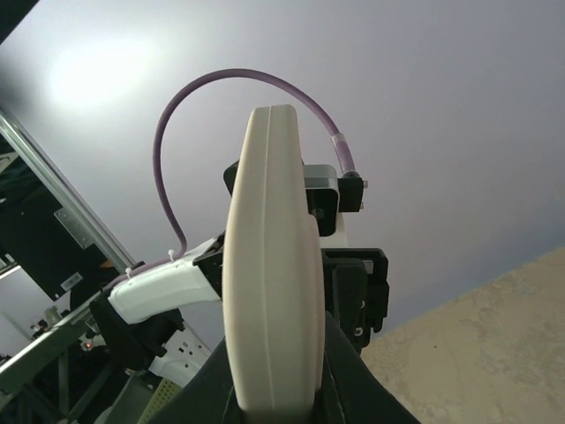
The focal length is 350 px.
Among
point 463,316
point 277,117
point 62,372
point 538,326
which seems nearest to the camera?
point 277,117

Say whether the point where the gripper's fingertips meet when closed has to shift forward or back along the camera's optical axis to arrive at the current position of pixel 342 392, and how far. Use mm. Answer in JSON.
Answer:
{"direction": "back", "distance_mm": 41}

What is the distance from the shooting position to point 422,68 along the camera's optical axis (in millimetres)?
624

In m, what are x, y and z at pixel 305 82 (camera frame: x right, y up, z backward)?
(0.042, 0.240, -0.651)

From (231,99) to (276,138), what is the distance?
0.639 meters

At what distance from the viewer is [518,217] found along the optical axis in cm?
69.1

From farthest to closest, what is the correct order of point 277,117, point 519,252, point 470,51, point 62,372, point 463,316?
point 62,372
point 519,252
point 463,316
point 470,51
point 277,117

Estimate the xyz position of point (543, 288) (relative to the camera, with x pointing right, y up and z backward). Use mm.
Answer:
(456, -137, -598)

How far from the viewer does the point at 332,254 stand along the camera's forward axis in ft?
0.777

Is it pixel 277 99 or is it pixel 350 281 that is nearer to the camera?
pixel 350 281

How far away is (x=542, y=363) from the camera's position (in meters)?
0.493

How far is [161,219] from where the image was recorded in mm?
779

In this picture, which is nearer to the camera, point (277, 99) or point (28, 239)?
point (277, 99)

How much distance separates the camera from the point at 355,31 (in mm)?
614

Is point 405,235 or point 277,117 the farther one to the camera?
point 405,235

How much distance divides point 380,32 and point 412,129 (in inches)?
7.27

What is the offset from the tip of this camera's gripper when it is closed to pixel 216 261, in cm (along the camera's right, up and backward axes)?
(-6.7, -1.9, -25.4)

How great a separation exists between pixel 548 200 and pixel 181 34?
0.782 meters

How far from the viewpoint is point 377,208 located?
71.5 cm

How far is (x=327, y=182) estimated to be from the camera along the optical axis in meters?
0.205

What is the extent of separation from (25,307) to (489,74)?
4.245 metres

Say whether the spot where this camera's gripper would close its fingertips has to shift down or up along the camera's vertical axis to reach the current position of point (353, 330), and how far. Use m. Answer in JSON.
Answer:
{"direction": "down", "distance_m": 0.034}

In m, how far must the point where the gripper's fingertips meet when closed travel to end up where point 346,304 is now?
0.114

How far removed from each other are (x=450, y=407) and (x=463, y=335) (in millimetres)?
142

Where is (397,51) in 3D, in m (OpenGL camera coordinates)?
(0.207, 0.285, -0.619)

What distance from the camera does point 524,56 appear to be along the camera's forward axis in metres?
0.602

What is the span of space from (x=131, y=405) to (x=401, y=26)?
1149 mm
